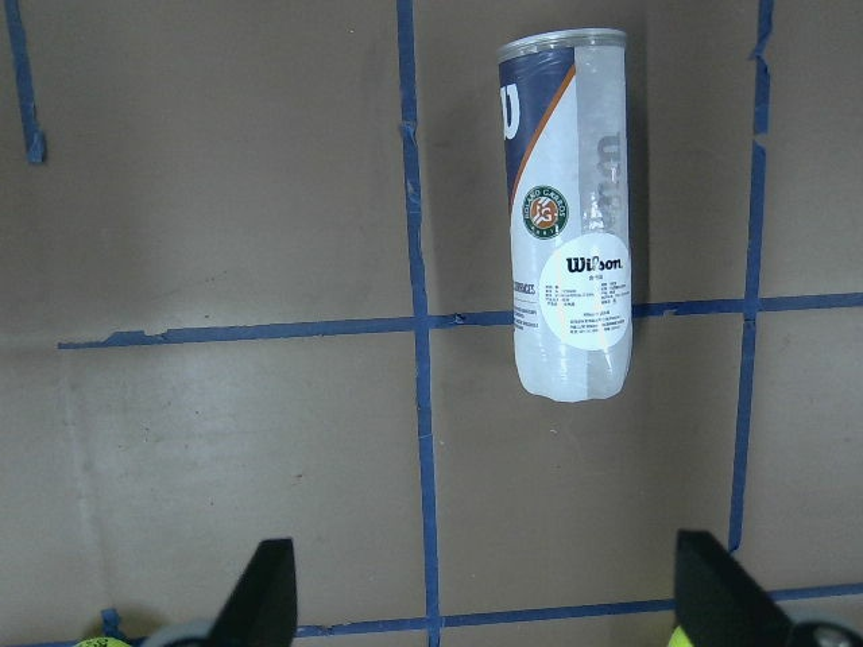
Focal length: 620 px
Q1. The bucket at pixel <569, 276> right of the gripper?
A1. Yes.

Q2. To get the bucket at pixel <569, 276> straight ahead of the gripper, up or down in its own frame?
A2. Up.

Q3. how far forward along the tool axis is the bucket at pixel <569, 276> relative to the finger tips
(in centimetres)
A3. 21 cm.

